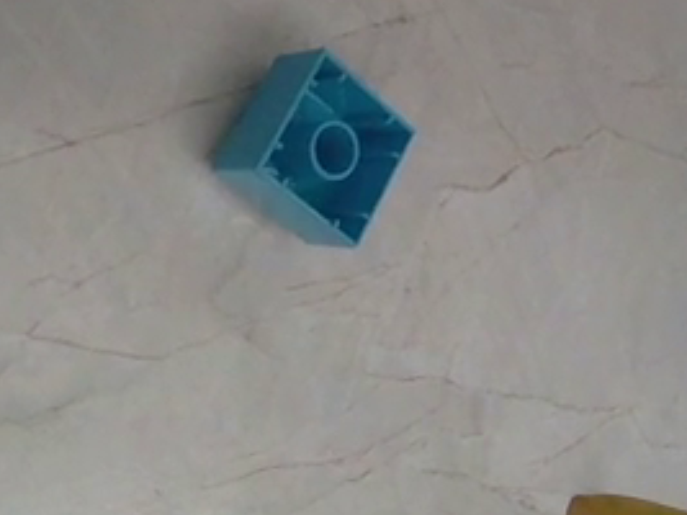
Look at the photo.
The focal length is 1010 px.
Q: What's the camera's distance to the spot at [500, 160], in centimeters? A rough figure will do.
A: about 28 centimeters
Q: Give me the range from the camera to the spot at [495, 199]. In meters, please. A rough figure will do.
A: about 0.28 meters
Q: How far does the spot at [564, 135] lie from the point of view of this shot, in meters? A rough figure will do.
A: about 0.30 meters
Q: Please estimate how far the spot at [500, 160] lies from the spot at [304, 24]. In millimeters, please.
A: about 73 millimeters
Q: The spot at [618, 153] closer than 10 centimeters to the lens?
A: no
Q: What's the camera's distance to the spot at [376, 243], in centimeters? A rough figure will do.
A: about 26 centimeters
